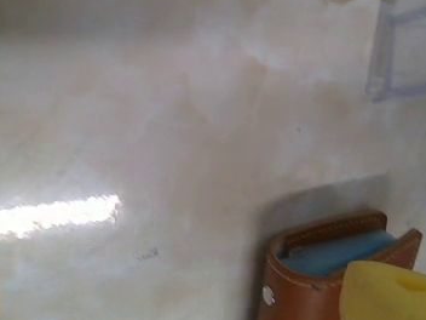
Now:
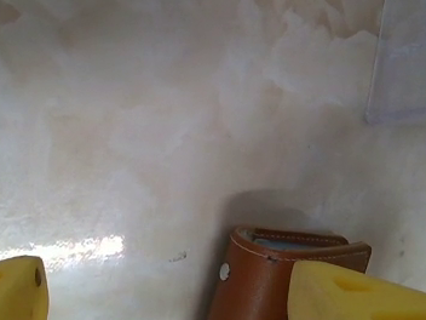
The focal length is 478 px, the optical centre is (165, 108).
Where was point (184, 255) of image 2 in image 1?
[155, 251]
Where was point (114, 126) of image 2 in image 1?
[63, 117]
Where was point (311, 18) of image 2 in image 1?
out of view
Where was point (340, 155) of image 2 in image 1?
[336, 136]
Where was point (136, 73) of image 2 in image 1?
[86, 56]
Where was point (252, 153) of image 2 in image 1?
[231, 139]
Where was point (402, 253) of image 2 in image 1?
hidden
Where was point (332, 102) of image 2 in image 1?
[326, 78]
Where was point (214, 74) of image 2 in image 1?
[183, 53]
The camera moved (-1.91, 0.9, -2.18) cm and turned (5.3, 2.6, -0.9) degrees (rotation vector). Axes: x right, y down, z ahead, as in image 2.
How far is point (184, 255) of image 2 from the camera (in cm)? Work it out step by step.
Same point in image 1: (155, 251)
Lens distortion: small
Without the rotation = (155, 251) rotated by (-5.3, -2.6, 0.9) degrees = (130, 301)
Shift in x = 130 - 184 = -54 px
Pixels from centre = 130 - 165 = -35 px
Depth = (focal length * move right - pixels from centre * move ahead) / shift = (478 * (-1.91) - (-35) * (-2.18)) / (-54) = (-912.98 - 76.3) / (-54) = -989.28 / (-54) = 18.3 cm
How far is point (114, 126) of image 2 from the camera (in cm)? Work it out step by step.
Same point in image 1: (63, 117)
Lens distortion: small
Without the rotation = (63, 117) rotated by (-5.3, -2.6, 0.9) degrees = (39, 160)
Shift in x = 39 - 114 = -75 px
Pixels from centre = 39 - 165 = -126 px
Depth = (focal length * move right - pixels from centre * move ahead) / shift = (478 * (-1.91) - (-126) * (-2.18)) / (-75) = (-912.98 - 274.68) / (-75) = -1187.66 / (-75) = 15.8 cm
